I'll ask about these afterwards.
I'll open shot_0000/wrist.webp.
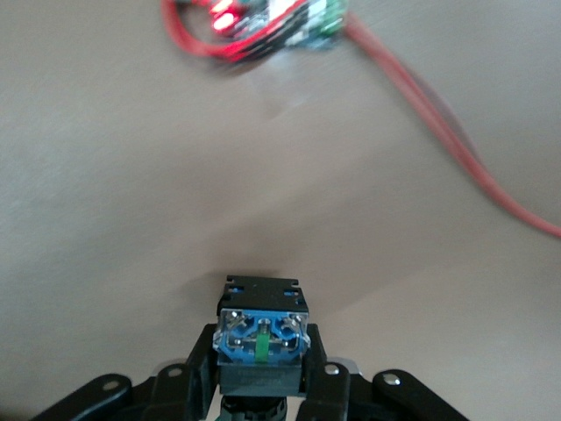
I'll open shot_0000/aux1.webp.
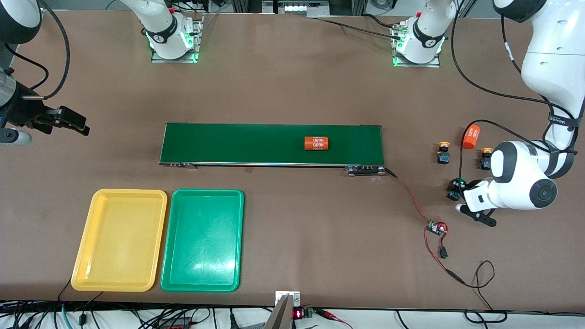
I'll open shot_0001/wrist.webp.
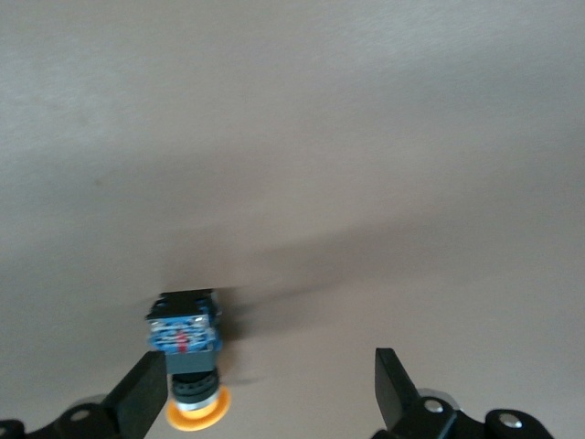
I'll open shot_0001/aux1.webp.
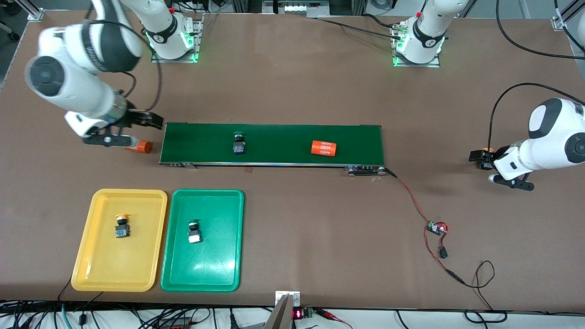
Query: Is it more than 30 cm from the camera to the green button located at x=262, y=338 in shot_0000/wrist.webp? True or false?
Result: false
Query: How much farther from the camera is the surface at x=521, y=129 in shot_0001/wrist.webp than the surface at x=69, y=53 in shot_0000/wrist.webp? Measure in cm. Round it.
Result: 7 cm
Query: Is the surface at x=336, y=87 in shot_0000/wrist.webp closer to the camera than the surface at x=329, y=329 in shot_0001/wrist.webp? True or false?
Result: true
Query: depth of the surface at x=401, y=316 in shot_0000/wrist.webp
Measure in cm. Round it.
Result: around 20 cm
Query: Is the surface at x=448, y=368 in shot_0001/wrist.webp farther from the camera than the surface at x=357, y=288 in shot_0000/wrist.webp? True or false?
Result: true
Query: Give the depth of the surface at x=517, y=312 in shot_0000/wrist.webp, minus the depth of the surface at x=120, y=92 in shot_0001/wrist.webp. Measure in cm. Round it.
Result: 3 cm
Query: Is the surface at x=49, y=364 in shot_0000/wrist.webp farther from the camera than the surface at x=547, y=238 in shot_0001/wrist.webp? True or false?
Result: false
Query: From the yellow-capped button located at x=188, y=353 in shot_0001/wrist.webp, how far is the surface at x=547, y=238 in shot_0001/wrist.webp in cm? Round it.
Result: around 23 cm
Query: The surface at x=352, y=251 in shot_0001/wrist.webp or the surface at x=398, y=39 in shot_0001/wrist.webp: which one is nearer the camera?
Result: the surface at x=398, y=39 in shot_0001/wrist.webp
